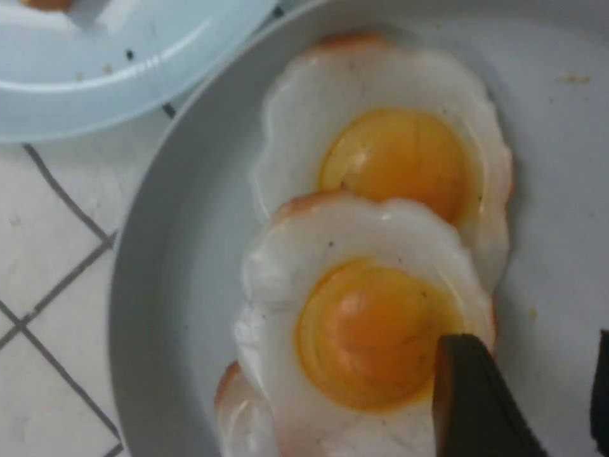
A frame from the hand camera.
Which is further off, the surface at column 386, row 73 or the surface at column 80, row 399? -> the surface at column 80, row 399
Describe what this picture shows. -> Fried eggs, which may be toys, overlap on a grey plate, with part of a pale blue plate at the upper left, a white surface with dark crossing lines below, and dark gripper fingers at the lower right.
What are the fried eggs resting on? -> They are resting on a grey plate.
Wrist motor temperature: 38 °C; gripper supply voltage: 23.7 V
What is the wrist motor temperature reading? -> 38 °C
